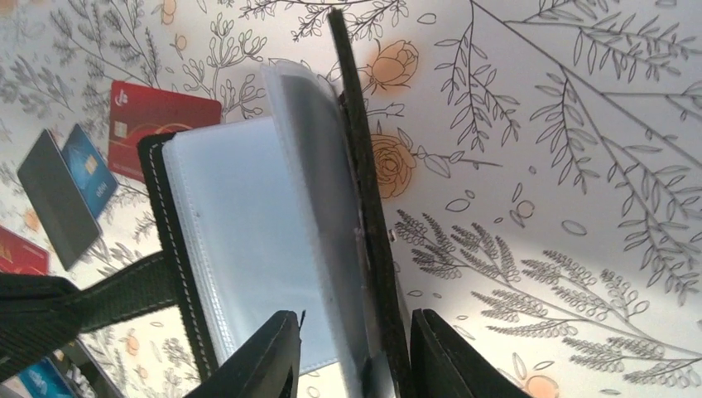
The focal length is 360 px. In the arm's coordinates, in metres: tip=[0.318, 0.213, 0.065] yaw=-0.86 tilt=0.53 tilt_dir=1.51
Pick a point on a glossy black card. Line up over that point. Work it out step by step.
Glossy black card: pixel (69, 224)
Spot straight below the gripper: (413, 273)
Error right in the image: about -0.237 m
Error up in the image: about 0.010 m
Image right, in the arm's axes = (cos(yaw), sin(yaw)) = (cos(-0.86), sin(-0.86)) = (0.652, -0.758)
Image up, in the arm's axes = (-sin(yaw), cos(yaw)) = (0.758, 0.652)
Move = error right * image right + error up * image up = -0.237 * (0.652, -0.758) + 0.010 * (0.758, 0.652) = (-0.147, 0.186) m
New position = tip + move = (0.318, 0.213) + (-0.147, 0.186) = (0.171, 0.399) m
Distance to move = sqrt((-0.147)^2 + 0.186^2) = 0.237 m
Lined up already (within 0.02 m)? 0.237 >= 0.02, so no
